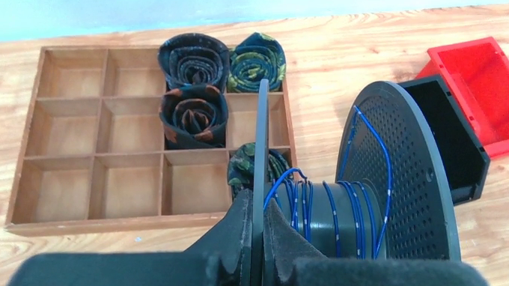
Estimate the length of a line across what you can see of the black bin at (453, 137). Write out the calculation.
Physical size ≈ 18.3 cm
Edge pixels: (425, 78), (479, 198)
Apparent size = √((479 − 425)² + (198 − 78)²) = 132 px
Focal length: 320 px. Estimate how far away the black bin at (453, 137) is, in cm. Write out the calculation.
Depth = focal length × physical size / apparent size = 320 × 18.3 / 132 = 44.4 cm
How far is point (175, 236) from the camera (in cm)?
42.1
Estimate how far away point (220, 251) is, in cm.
8.3
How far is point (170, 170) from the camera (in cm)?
44.4
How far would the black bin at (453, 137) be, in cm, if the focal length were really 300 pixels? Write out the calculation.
Depth = focal length × physical size / apparent size = 300 × 18.3 / 132 = 41.6 cm
